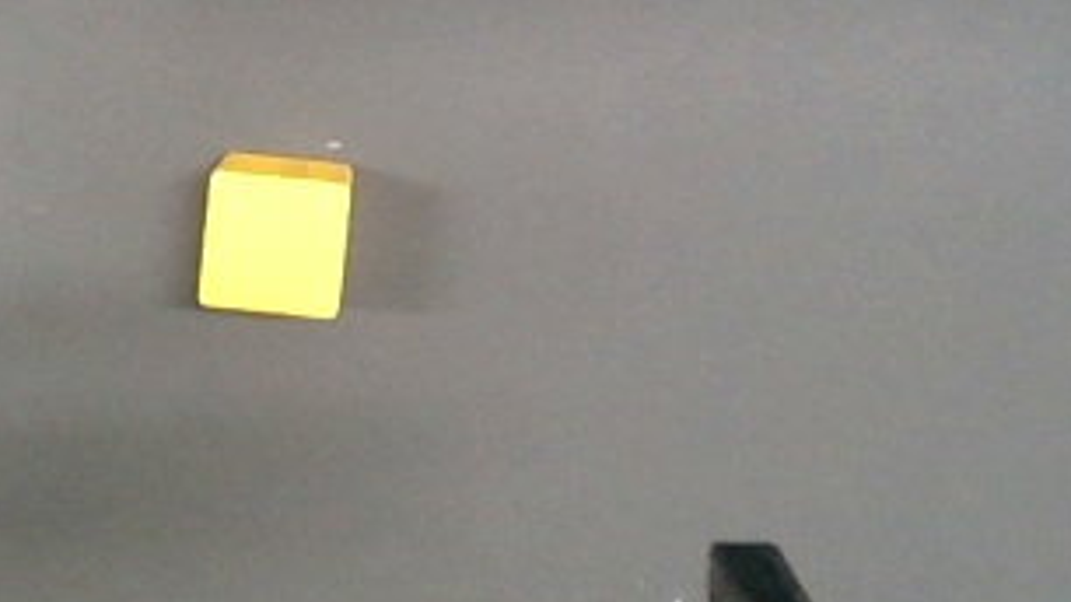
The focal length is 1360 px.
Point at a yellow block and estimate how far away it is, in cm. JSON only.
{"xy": [274, 246], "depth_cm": 48.6}
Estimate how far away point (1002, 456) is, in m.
0.543
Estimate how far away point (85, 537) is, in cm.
54.8
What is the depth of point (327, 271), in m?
0.487
